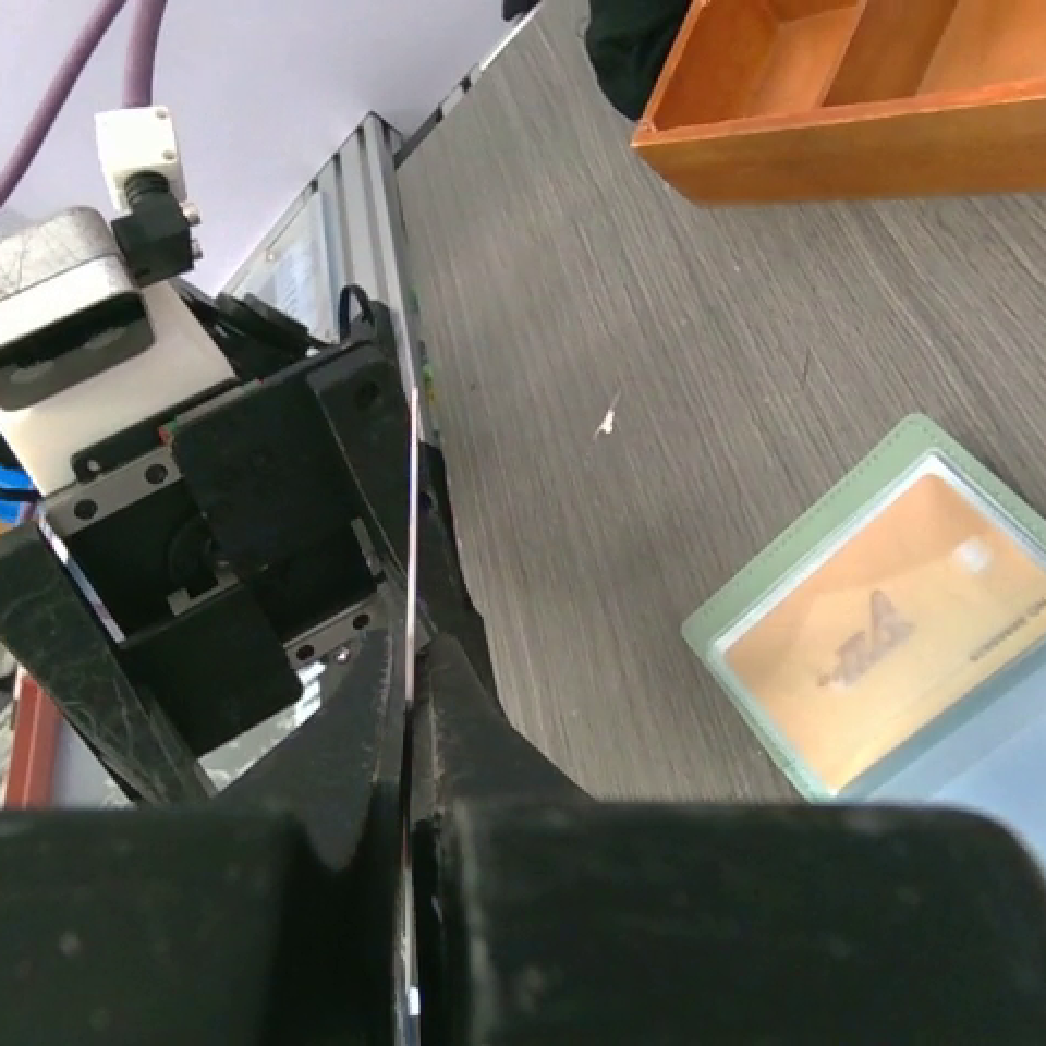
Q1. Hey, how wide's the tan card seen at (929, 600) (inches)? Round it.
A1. 2 inches

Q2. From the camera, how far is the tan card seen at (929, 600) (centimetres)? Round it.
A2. 27 centimetres

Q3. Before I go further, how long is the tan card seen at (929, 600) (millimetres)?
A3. 86 millimetres

